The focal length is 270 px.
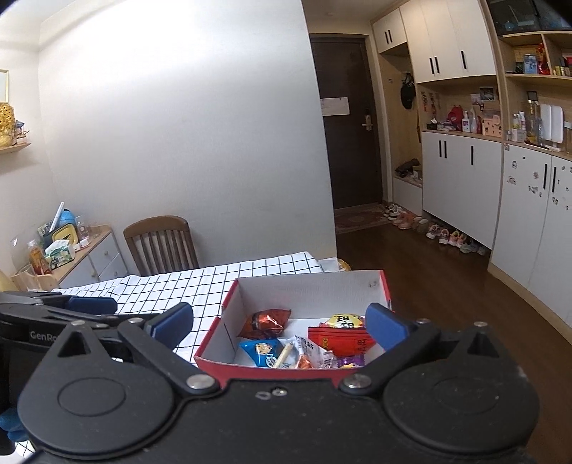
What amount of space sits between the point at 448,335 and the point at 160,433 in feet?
0.303

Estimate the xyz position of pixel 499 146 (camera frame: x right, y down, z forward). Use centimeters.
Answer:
(141.5, -62.1, 119.7)

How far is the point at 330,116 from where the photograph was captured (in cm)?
266.9

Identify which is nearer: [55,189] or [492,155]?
[55,189]

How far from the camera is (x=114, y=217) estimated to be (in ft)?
4.244

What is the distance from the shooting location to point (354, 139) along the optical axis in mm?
2789

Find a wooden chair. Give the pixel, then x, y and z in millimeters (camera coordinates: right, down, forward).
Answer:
[161,245], at (-660, 11, 1372)

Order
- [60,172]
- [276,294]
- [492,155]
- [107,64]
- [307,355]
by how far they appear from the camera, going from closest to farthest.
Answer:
[307,355]
[276,294]
[107,64]
[60,172]
[492,155]

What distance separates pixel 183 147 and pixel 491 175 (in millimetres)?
1920

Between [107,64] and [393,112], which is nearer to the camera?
[107,64]

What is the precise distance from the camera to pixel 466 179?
63.57 inches

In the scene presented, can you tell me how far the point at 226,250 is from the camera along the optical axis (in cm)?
145.4

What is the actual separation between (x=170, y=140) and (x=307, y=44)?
85.0 cm

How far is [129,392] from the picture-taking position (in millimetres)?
46

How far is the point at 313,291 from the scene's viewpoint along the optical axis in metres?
0.481

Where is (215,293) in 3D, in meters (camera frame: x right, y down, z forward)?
(-0.162, 0.126, 0.644)

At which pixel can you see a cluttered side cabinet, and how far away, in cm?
(86, 257), 102.6 cm

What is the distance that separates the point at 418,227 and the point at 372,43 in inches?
81.76

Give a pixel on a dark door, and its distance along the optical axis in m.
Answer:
[349, 125], 2.728 m

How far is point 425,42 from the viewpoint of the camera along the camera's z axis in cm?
147.7
